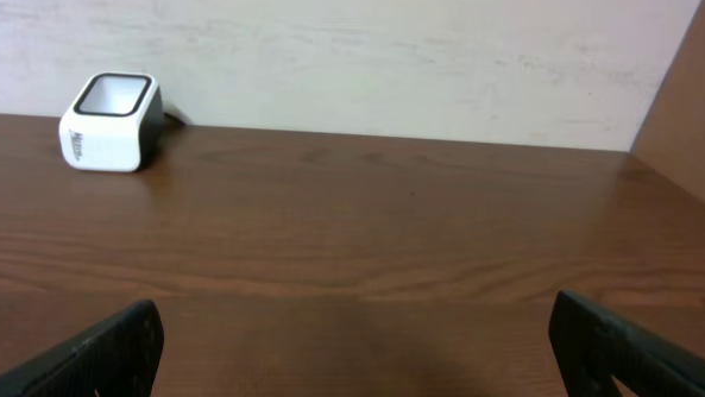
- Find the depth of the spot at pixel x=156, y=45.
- Maybe 534mm.
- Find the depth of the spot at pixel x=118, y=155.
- Maybe 444mm.
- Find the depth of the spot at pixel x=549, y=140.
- Maybe 661mm.
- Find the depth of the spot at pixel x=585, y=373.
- Maybe 85mm.
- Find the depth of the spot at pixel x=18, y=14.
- Maybe 502mm.
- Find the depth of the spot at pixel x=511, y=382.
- Maybe 276mm.
